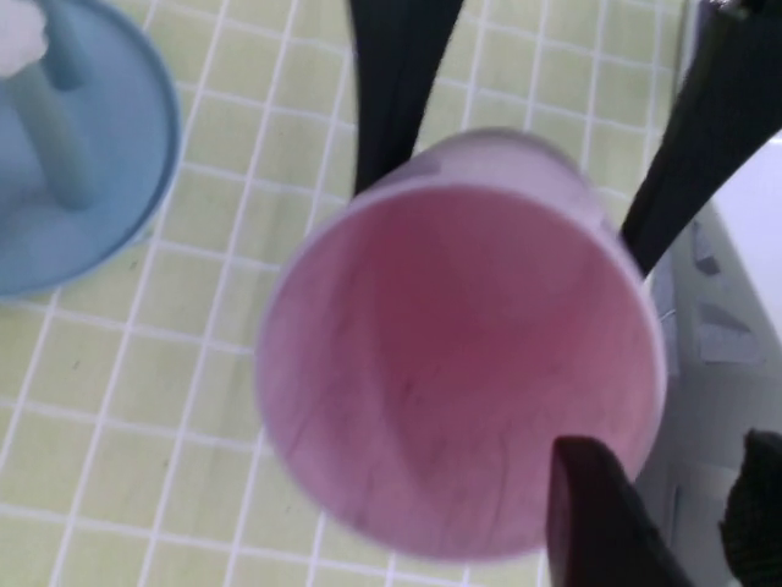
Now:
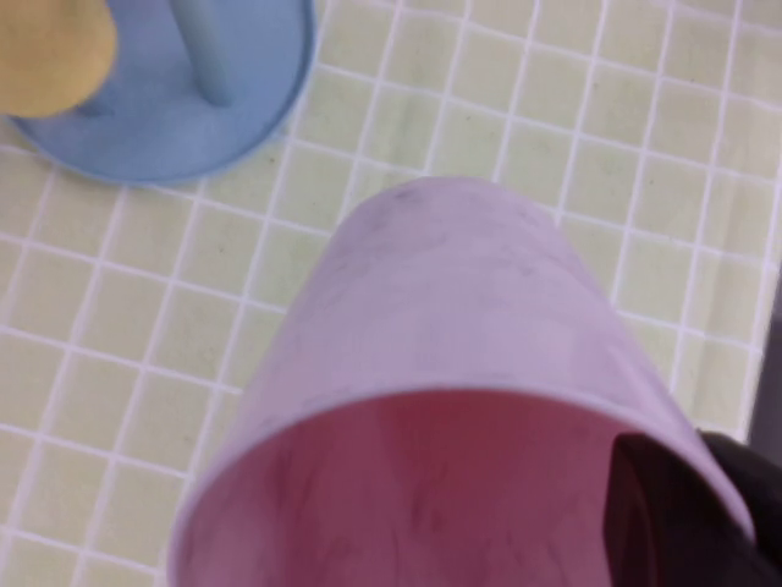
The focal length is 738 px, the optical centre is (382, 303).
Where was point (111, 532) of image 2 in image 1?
out of view
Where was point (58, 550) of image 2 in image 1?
out of view
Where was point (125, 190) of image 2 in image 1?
out of view
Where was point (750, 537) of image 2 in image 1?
on the gripper
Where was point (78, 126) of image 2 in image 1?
out of view
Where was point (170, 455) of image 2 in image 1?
out of view
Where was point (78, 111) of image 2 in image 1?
out of view
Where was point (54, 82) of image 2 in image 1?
out of view
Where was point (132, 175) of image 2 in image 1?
out of view
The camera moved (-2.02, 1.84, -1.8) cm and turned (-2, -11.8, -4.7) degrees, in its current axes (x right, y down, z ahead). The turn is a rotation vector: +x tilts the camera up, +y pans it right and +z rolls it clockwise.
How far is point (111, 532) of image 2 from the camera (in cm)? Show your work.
Same point in image 1: out of view, so can't triangulate
Estimated depth ≈ 36.9 cm
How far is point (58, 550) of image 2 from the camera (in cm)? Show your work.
Same point in image 1: out of view, so can't triangulate
Estimated depth ≈ 36.5 cm
